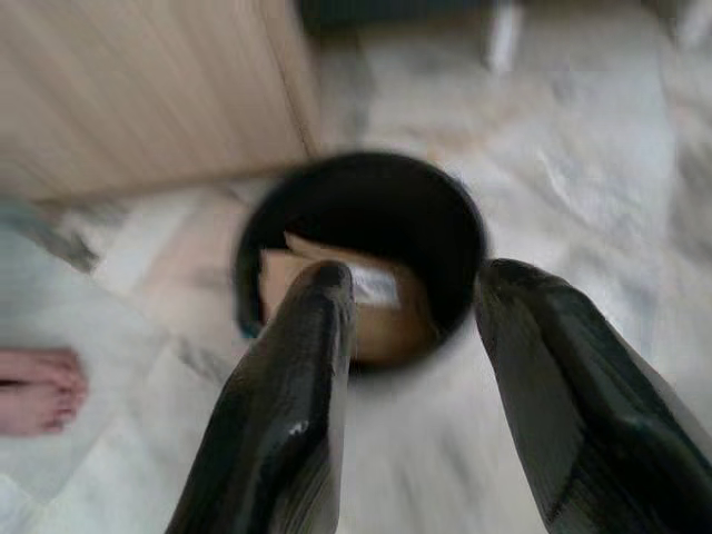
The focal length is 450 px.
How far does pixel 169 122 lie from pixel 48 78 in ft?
0.531

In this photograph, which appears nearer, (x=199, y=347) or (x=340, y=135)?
(x=199, y=347)

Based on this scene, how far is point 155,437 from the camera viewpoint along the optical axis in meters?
0.742

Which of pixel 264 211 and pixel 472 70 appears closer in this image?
pixel 264 211

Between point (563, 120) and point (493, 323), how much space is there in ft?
3.150

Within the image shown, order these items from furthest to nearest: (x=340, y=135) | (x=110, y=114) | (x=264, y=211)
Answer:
(x=340, y=135)
(x=110, y=114)
(x=264, y=211)

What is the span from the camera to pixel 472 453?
2.256 ft

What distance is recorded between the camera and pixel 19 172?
0.809 metres

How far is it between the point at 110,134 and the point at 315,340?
80.2 cm

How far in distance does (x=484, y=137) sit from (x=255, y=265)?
0.580m

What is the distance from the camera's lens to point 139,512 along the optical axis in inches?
27.34

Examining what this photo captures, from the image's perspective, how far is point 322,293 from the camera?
0.246ft

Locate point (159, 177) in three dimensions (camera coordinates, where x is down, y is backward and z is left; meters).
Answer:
(-0.157, -0.843, 0.356)

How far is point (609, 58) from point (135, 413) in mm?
1169

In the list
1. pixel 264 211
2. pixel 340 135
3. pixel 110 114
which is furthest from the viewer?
pixel 340 135

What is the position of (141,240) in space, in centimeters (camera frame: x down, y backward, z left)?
(-4.1, -90.6, 41.8)

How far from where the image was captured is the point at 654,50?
94.6 centimetres

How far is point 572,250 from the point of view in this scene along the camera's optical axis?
803mm

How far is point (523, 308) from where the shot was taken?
2.89 inches

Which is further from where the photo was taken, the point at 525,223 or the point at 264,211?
the point at 525,223

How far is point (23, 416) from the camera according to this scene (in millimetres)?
742

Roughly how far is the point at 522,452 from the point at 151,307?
2.841ft

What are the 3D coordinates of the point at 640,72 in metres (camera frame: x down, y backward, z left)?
(-0.393, -0.928, -0.610)
